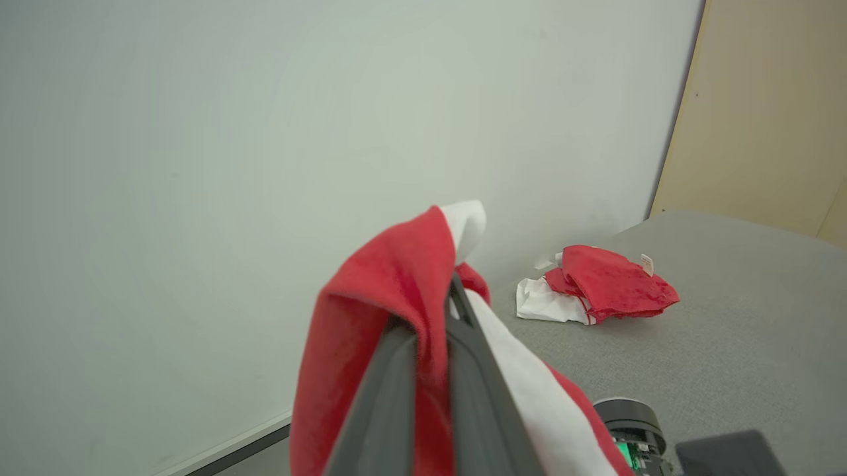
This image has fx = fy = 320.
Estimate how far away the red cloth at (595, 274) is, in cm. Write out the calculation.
True size: about 18.2 cm
Edges: (563, 251), (651, 316)
Size in pixels = sqrt((651 - 563)^2 + (316 - 251)^2) = 109 px
Distance = focal length * true size / size in pixels = 320 * 18.2 / 109 = 53.4 cm
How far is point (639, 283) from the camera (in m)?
0.52
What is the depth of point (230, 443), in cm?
66.4
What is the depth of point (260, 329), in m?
0.63
